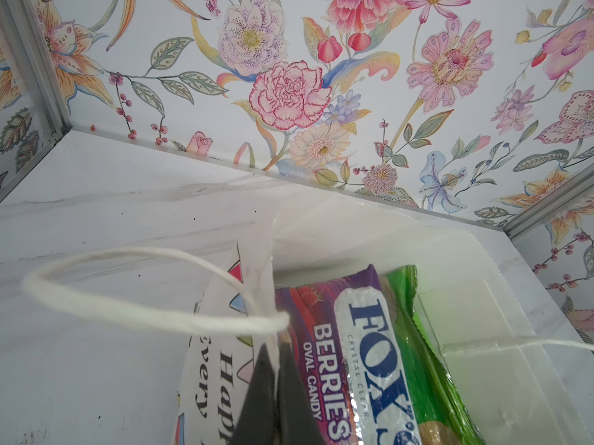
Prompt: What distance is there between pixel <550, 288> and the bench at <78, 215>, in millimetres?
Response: It's about 1085 mm.

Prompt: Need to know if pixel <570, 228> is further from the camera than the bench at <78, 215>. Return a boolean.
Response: True

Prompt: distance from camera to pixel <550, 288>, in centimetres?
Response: 72.5 cm or so.

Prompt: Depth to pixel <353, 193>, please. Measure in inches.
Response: Pixel <353, 193> sits about 27.1 in away.

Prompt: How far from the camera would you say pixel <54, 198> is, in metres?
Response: I'd estimate 0.360 m.

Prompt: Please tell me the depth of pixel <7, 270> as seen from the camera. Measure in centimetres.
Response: The camera is 28.6 cm from pixel <7, 270>.

